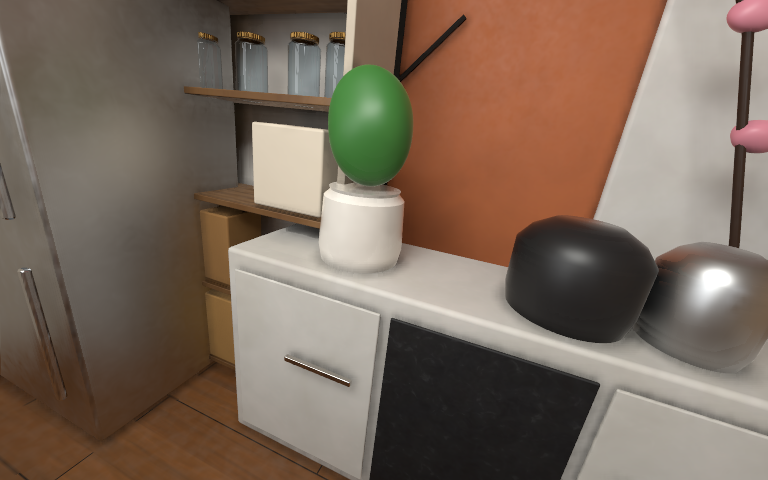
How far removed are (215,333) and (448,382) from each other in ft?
3.873

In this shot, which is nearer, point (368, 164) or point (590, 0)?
point (368, 164)

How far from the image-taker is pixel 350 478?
1.107 m

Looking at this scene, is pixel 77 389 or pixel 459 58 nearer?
pixel 77 389

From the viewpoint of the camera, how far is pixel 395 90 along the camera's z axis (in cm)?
84.8

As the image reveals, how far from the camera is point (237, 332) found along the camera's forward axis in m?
1.122

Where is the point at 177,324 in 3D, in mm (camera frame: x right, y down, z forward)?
(-889, 364, 1331)

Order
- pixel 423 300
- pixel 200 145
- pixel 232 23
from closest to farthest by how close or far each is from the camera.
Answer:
pixel 423 300 < pixel 200 145 < pixel 232 23

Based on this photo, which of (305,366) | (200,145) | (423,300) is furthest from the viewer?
(200,145)

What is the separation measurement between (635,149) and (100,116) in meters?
1.861

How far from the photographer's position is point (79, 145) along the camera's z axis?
2.959ft

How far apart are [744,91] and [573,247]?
2.402 feet

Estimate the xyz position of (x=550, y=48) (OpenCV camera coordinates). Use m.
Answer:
(0.681, -0.783, 1.266)

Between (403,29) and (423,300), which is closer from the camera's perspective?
(423,300)

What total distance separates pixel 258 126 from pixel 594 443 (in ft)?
4.371

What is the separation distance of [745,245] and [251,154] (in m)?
2.076

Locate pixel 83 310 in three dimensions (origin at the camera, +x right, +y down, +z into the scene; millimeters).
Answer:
(-971, 228, 1000)

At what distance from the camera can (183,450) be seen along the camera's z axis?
3.781 feet

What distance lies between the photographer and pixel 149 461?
110.4 centimetres

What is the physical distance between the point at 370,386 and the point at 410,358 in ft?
0.595

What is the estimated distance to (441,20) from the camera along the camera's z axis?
138.2cm

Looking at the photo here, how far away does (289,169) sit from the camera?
109.1 cm

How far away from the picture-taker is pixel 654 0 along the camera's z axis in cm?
111.9
